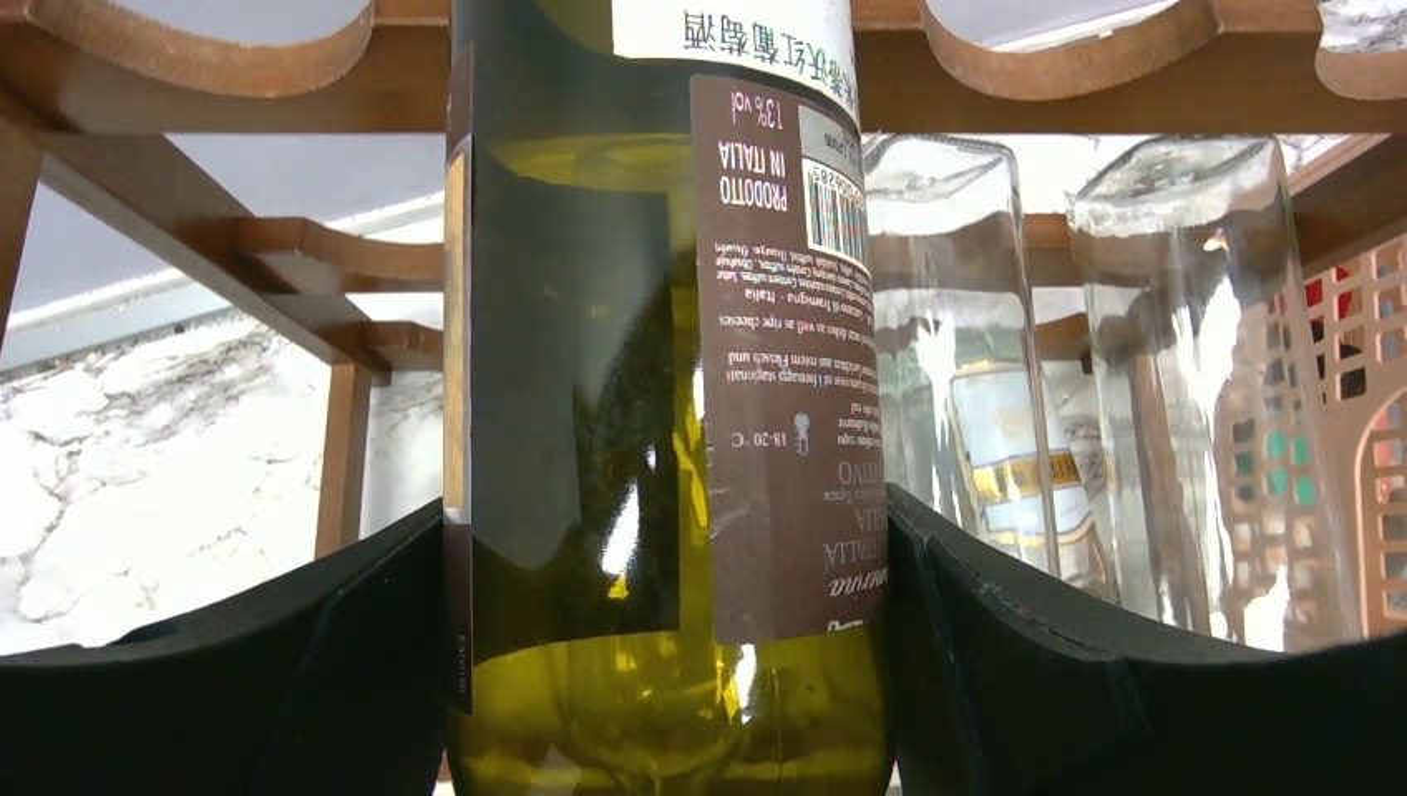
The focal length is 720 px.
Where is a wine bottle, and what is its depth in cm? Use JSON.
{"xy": [666, 526], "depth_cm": 9.1}
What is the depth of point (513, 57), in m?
0.10
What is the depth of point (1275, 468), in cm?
23.5
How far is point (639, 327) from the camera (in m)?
0.10
